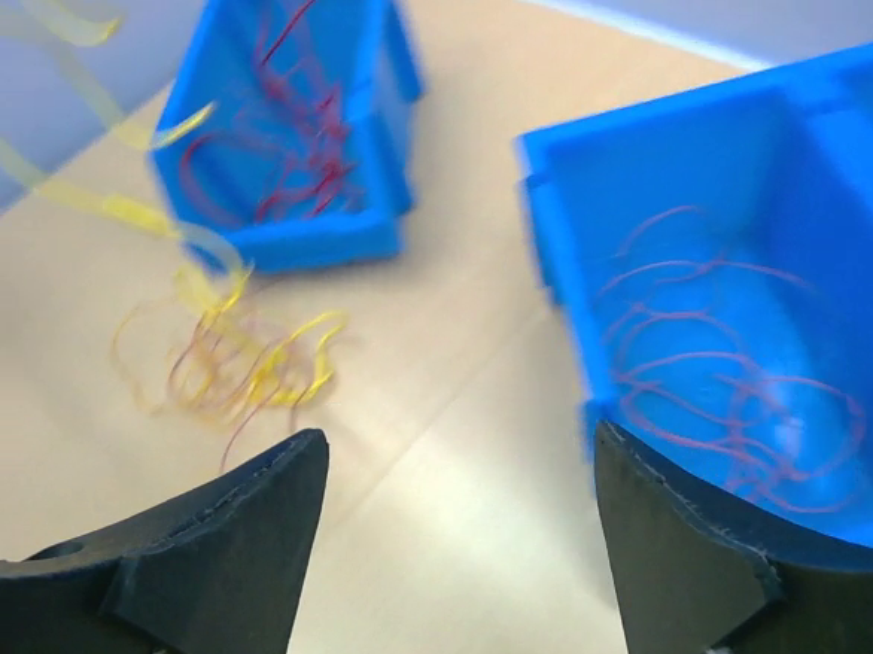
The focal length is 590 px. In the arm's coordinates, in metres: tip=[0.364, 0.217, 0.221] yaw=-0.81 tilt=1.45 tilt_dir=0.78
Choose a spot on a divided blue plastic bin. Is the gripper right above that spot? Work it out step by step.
Divided blue plastic bin: at (283, 246)
Going straight down, the gripper lands at: (537, 595)
Error right in the picture ≈ -0.158 m
Error up in the picture ≈ 0.228 m
Picture right, in the arm's axes = (cos(yaw), sin(yaw)) = (cos(-0.81), sin(-0.81)) = (0.689, -0.724)
Picture up, in the arm's axes = (-sin(yaw), cos(yaw)) = (0.724, 0.689)
Move = error right · picture right + error up · picture up = -0.158 · (0.689, -0.724) + 0.228 · (0.724, 0.689) = (0.056, 0.271) m
Target = tip + move = (0.364, 0.217) + (0.056, 0.271) = (0.420, 0.488) m
Distance to move = √(0.056² + 0.271²) = 0.277 m
Lined up (within 0.02 m)? 0.277 ≥ 0.02, so no
